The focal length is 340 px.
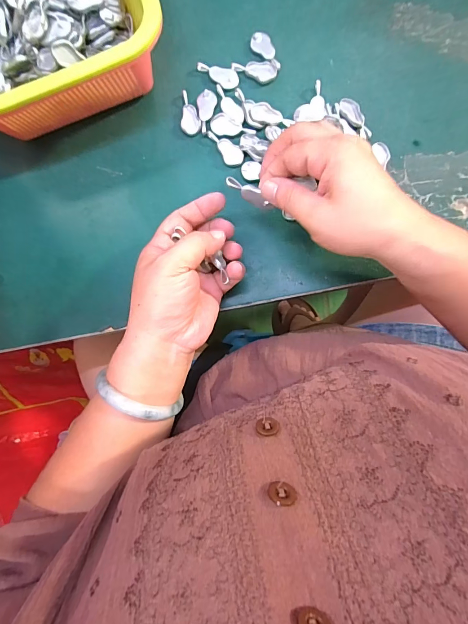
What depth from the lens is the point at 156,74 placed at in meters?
0.321

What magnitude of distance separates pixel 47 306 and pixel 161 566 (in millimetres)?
255

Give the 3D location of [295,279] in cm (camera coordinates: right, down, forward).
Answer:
(5.5, -2.9, 29.8)

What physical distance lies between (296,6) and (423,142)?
17.6 cm

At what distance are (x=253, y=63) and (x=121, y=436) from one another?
13.45 inches

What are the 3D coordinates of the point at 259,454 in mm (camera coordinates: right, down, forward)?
(13, 71, 167)

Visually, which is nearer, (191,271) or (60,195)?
(191,271)

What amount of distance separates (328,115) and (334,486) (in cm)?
29.3

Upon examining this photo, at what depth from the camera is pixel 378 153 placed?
29.4 centimetres

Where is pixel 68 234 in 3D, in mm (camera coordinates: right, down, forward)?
(-157, -74, 318)

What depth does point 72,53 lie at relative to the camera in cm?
27.6

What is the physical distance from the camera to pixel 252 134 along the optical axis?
0.306 metres

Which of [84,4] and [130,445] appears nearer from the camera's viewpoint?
[130,445]

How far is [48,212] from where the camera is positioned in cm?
32.1

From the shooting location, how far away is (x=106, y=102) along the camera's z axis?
30.4 cm

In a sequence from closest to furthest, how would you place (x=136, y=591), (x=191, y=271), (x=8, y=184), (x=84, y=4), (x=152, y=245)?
(x=136, y=591)
(x=191, y=271)
(x=152, y=245)
(x=84, y=4)
(x=8, y=184)

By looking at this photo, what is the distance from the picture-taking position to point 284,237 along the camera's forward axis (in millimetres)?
303

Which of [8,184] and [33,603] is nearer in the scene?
[33,603]

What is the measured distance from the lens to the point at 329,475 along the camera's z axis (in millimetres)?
157

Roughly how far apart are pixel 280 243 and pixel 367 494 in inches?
8.34

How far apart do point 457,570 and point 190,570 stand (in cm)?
9.9

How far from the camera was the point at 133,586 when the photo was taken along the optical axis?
138mm

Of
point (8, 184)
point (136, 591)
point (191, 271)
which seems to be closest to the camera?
point (136, 591)
